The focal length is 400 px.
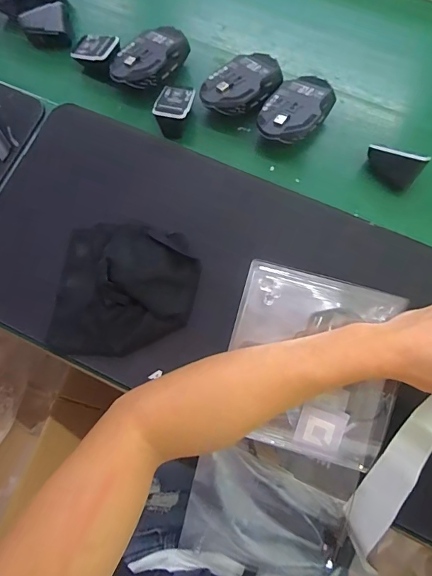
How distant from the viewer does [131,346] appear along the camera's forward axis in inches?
18.24

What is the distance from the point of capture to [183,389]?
13.50 inches

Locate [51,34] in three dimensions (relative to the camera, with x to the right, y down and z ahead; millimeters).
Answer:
(-231, -356, 561)

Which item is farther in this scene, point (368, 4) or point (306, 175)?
point (368, 4)

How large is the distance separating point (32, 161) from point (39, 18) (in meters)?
0.211

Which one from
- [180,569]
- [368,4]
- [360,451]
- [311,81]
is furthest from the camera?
[368,4]

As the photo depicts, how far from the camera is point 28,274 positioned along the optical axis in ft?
1.612

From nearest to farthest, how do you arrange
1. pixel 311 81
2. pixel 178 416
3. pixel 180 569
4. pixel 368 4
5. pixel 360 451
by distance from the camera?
pixel 178 416, pixel 360 451, pixel 180 569, pixel 311 81, pixel 368 4

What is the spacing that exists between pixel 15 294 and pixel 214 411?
11.72 inches

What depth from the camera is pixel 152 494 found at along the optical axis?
54.8cm

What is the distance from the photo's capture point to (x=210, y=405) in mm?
341

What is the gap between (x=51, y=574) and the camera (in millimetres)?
254

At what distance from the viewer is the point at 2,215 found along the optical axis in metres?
0.511

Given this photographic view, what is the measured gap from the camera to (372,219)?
0.509 meters

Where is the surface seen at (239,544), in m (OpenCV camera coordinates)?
(0.026, 0.291, 0.453)

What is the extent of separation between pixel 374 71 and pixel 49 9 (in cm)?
46.0

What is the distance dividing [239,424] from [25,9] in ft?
2.020

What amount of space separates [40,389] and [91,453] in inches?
24.12

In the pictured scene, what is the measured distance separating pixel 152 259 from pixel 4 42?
43.6 cm

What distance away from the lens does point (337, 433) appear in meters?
0.366

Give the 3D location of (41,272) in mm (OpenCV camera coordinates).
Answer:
(-214, -19, 490)

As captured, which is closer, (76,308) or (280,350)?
(280,350)

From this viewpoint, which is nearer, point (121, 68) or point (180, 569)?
point (180, 569)
